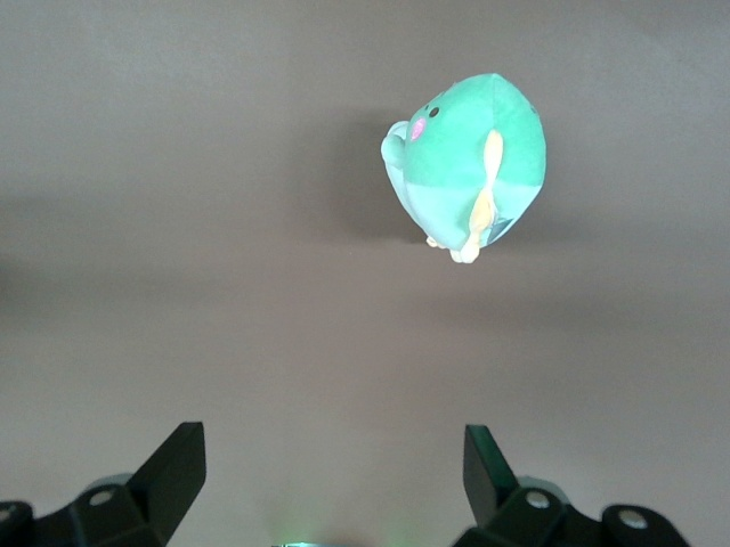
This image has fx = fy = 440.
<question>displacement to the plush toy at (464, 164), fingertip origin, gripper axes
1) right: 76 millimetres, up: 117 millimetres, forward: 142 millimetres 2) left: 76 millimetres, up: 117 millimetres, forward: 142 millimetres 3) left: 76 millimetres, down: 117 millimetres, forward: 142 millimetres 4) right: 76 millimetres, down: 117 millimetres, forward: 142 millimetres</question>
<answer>1) right: 76 millimetres, up: 117 millimetres, forward: 142 millimetres</answer>
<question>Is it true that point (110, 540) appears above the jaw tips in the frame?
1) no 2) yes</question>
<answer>1) no</answer>
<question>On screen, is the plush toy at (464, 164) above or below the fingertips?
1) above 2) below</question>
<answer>1) above</answer>
